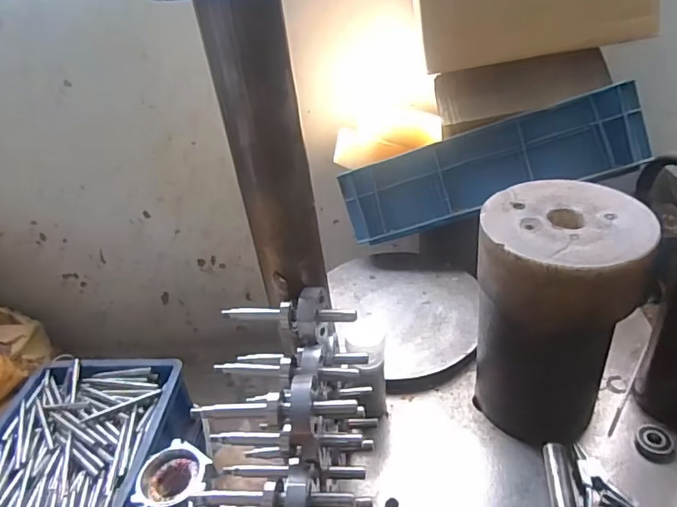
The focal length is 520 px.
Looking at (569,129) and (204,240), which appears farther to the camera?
(204,240)

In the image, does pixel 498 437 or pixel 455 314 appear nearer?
pixel 498 437

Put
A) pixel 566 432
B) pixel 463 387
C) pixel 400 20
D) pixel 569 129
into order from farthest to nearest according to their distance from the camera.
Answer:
pixel 400 20 → pixel 569 129 → pixel 463 387 → pixel 566 432

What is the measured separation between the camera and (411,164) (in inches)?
30.16

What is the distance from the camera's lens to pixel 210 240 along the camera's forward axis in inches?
48.07

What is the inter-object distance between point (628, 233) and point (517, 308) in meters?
0.112

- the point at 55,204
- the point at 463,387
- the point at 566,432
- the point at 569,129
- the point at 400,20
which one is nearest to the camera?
the point at 566,432

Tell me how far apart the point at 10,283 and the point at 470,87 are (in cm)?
118.9

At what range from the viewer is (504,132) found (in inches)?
28.81

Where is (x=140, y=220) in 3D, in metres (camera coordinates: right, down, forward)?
(-0.453, -0.077, 1.180)

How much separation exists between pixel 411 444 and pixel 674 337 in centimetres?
29.8

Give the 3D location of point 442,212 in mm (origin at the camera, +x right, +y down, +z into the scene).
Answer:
(156, -61, 770)

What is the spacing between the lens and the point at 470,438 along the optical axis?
58.4 cm

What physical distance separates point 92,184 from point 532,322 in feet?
3.346

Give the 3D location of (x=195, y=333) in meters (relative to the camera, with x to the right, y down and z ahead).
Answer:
(-0.372, 0.208, 1.345)

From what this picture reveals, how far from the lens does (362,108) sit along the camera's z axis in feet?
3.332

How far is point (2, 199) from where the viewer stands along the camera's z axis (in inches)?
46.75

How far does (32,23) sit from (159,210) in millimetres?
427

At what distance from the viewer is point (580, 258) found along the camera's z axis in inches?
16.43

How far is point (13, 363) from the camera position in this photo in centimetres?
112.2

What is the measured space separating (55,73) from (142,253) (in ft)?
1.387

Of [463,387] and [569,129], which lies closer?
[463,387]

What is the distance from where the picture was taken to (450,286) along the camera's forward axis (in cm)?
76.5
